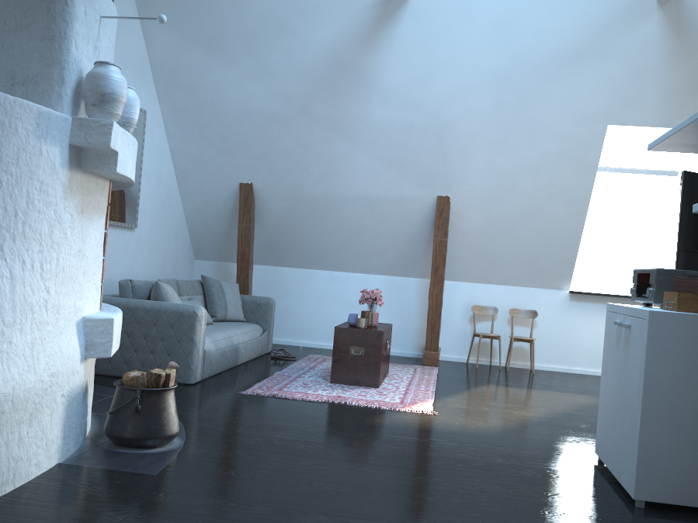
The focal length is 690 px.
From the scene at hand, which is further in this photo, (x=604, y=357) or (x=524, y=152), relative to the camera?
(x=524, y=152)

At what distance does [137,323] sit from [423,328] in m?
3.84

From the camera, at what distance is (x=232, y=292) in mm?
7291

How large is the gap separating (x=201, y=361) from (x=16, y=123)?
2938 millimetres

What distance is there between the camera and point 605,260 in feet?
77.1

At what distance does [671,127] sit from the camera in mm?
6535

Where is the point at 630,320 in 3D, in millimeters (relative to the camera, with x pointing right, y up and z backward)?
(1434, -303, -3492)

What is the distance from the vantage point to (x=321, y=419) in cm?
450

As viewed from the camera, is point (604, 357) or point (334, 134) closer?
point (604, 357)

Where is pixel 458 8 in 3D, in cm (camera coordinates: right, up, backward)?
(98, 226, -617)

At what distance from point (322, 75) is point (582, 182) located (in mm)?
2866

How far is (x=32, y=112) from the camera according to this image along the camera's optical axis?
2945mm

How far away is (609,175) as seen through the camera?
13.7 meters

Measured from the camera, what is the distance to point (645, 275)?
372cm

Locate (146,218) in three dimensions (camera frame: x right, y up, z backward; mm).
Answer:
(-2117, 450, -7230)

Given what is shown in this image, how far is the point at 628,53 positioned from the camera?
20.2 feet

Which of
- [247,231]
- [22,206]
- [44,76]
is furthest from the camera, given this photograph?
[247,231]

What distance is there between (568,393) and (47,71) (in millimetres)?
5150

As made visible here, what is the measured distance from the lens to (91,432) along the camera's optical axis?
375 cm

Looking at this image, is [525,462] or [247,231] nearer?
[525,462]

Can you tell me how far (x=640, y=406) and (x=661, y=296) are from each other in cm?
66

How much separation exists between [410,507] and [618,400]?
4.48 feet

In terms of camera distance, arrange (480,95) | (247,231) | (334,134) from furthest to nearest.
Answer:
(247,231) → (334,134) → (480,95)
